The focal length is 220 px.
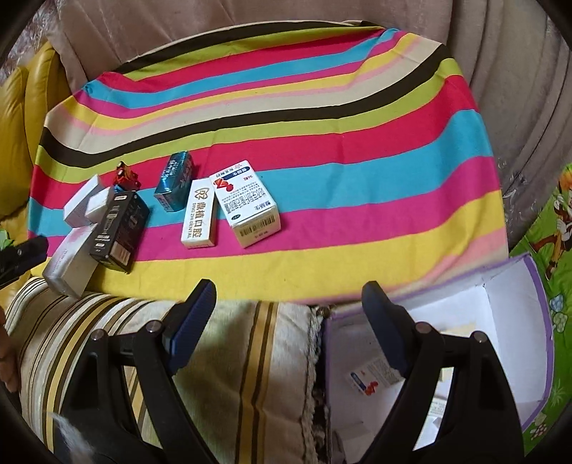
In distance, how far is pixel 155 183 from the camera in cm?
25.6

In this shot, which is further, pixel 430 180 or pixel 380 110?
pixel 380 110

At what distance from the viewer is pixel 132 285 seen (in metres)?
0.18

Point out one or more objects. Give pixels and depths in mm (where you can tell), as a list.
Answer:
- yellow sofa [14,142]
- white dental box [198,217]: 200 mm
- small white pack [368,382]: 126 mm
- purple-rimmed carton [501,321]
- green cartoon mat [547,228]
- pinkish cover [250,21]

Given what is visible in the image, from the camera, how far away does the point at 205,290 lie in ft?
0.32

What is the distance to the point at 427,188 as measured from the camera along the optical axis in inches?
8.06

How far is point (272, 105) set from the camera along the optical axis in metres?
0.35

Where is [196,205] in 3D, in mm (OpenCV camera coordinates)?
(-93, -17, 208)

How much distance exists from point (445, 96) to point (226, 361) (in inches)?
14.28

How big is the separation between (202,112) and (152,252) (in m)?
0.29

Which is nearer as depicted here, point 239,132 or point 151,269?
point 151,269

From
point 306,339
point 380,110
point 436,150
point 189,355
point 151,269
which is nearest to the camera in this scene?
point 189,355

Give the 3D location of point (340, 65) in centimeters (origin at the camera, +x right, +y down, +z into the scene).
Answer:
(11.6, -35.8, 40.1)

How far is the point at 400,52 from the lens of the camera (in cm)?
29.9

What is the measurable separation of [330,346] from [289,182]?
6.64 inches

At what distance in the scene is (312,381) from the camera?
0.398 ft

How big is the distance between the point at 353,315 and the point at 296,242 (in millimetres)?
82

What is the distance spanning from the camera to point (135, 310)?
13.5 centimetres
